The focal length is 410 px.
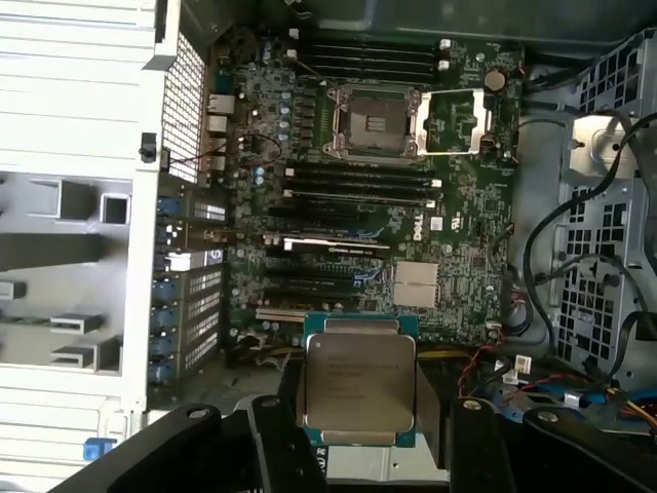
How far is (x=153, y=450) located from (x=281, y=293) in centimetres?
32.6

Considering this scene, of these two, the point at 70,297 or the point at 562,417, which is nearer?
the point at 562,417

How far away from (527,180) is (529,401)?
0.726ft

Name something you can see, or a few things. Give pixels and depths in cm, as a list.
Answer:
- cpu (357, 386): 15.9 cm
- motherboard (471, 267): 41.1 cm

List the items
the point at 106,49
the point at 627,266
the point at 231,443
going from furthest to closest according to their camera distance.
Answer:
the point at 106,49
the point at 627,266
the point at 231,443

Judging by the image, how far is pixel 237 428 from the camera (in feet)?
0.34

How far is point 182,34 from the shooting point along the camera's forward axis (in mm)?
314

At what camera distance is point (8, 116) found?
436mm

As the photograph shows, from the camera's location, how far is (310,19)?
389mm

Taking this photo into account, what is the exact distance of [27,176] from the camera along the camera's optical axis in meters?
0.43

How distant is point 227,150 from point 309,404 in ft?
0.99

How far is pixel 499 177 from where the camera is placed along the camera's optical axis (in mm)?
409

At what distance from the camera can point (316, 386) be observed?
16.0 cm

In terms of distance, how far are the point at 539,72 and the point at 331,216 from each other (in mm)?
265

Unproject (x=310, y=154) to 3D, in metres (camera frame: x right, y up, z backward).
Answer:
(-0.019, 0.097, -0.408)

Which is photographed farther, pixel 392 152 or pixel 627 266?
pixel 392 152

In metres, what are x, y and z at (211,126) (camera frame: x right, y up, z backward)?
(-0.110, 0.117, -0.379)

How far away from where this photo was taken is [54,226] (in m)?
0.43
